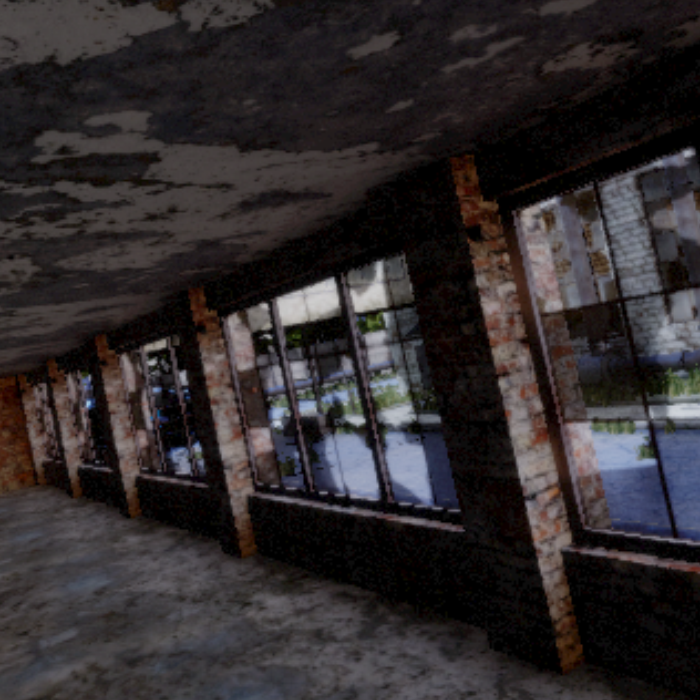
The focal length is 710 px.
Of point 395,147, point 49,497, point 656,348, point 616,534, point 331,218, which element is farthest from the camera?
point 656,348

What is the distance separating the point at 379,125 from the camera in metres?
3.42

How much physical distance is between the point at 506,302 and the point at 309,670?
290 centimetres

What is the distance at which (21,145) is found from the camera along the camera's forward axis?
2.55m

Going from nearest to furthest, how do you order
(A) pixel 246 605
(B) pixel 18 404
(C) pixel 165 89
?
(C) pixel 165 89
(A) pixel 246 605
(B) pixel 18 404

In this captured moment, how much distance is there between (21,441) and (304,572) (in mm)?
15344

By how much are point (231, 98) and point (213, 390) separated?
5.87 m

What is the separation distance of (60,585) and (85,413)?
675 centimetres

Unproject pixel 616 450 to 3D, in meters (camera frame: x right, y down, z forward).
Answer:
(5.51, 2.10, 15.88)

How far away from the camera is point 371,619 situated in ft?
19.1

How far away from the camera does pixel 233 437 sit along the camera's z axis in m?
8.27

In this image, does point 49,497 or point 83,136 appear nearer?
point 83,136

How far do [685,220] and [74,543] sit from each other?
65.5ft

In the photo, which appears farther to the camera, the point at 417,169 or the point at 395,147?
the point at 417,169

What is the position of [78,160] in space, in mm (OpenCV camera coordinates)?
(-1164, -810, 2877)

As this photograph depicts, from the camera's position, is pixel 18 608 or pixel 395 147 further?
pixel 18 608

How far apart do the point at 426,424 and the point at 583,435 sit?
20942 mm

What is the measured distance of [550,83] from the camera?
3410 mm

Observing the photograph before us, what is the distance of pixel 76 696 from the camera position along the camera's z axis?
17.2 ft

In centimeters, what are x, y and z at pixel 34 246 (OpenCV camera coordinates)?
(-201, -65, 425)

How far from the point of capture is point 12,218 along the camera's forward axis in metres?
3.50

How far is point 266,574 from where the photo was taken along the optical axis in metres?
7.44

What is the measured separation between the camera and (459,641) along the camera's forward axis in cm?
517
